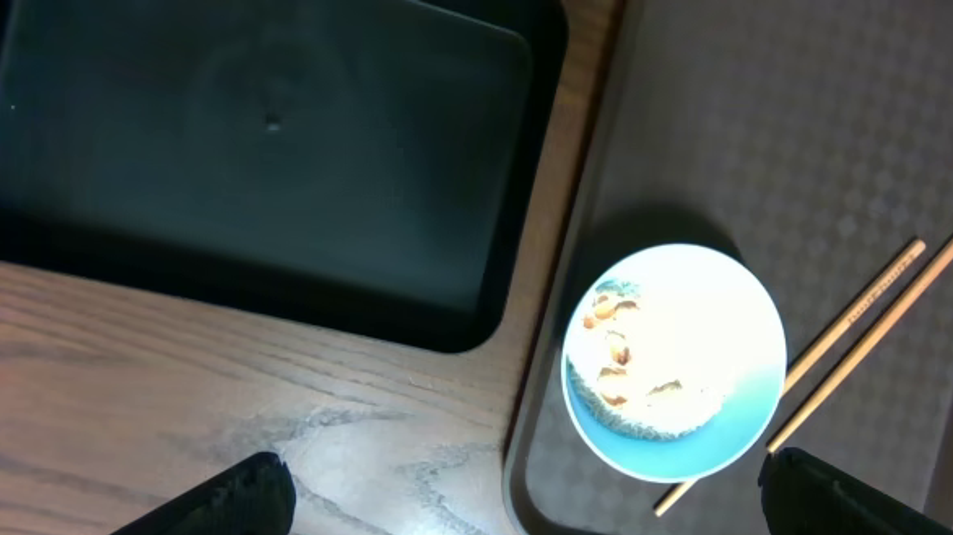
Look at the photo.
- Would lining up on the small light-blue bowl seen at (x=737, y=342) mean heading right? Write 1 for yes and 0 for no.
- 1
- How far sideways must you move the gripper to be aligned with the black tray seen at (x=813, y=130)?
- Right by 17.9 centimetres
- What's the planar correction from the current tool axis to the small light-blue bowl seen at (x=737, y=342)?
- Right by 11.9 centimetres and down by 8.1 centimetres
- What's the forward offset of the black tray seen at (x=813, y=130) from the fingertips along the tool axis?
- 26.3 centimetres
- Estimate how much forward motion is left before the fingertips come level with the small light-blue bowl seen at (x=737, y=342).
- 18.0 centimetres
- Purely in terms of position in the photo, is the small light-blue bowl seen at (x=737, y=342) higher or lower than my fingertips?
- Higher
